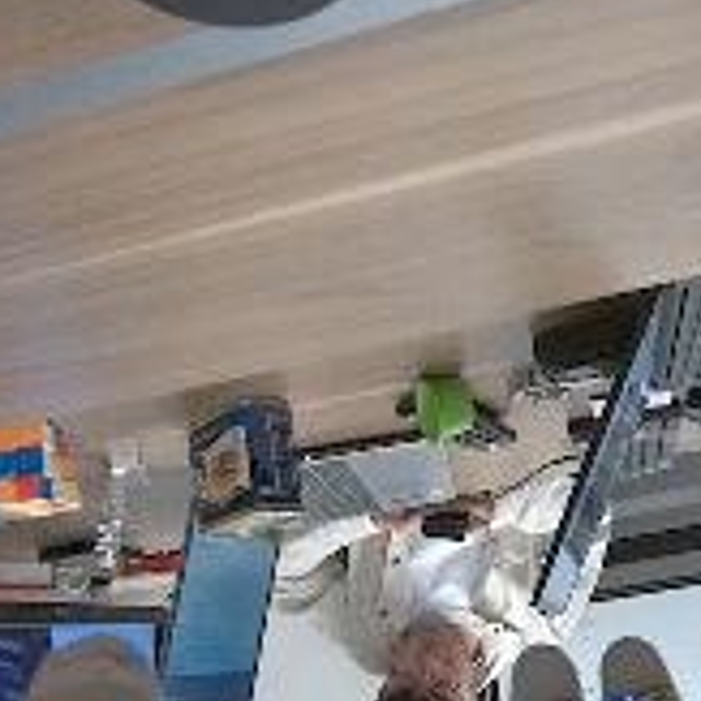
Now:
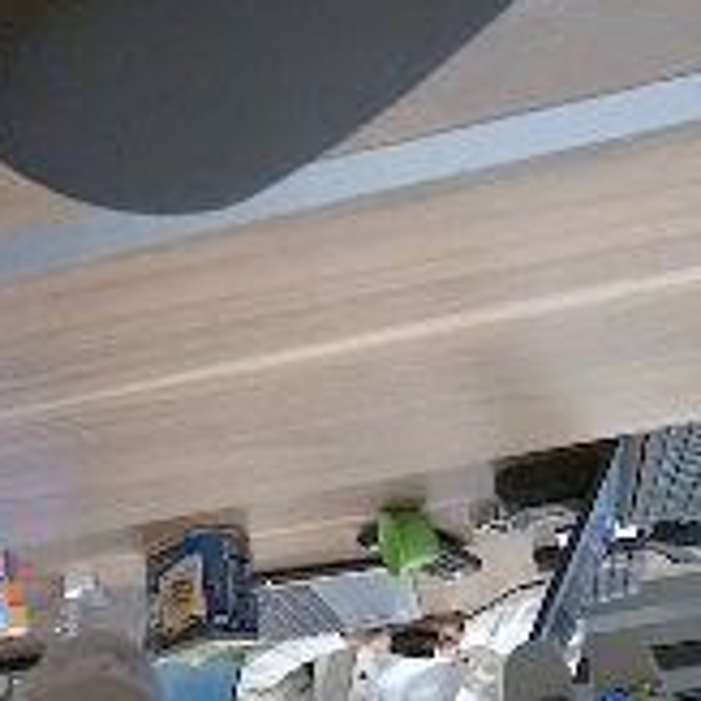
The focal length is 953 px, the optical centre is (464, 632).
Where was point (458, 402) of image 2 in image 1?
[501, 248]
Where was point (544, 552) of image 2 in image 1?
[577, 423]
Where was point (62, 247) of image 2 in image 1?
[135, 78]
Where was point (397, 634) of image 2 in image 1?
[430, 515]
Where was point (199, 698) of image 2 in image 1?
[242, 579]
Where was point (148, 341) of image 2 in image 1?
[210, 183]
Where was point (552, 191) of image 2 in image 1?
[609, 5]
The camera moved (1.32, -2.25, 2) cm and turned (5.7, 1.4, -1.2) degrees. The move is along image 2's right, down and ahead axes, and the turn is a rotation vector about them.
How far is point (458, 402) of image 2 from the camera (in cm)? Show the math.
In image 1: (501, 248)
Lens distortion: small, but non-square pixels can throw off triangulation
Depth by eye ≈ 43.0 cm
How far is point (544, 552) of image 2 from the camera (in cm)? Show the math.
In image 1: (577, 423)
Lens distortion: small, but non-square pixels can throw off triangulation
Depth by eye ≈ 98.0 cm
